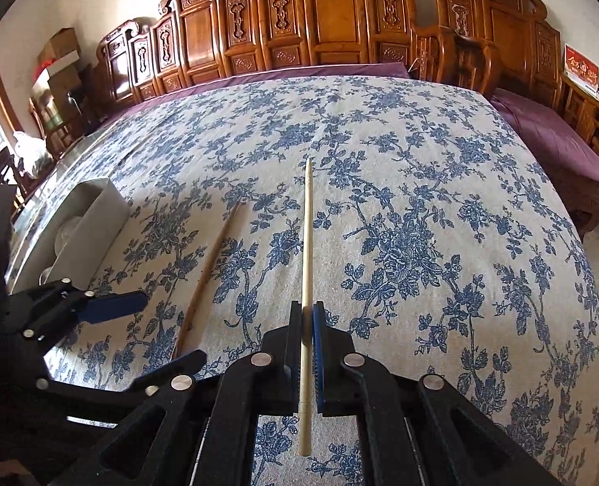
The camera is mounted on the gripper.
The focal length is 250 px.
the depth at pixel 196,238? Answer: 22.3 centimetres
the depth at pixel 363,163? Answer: 25.3 centimetres
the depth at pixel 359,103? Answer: 35.5 centimetres
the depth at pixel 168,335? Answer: 16.7 centimetres
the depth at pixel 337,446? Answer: 11.0 centimetres
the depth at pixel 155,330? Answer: 17.1 centimetres
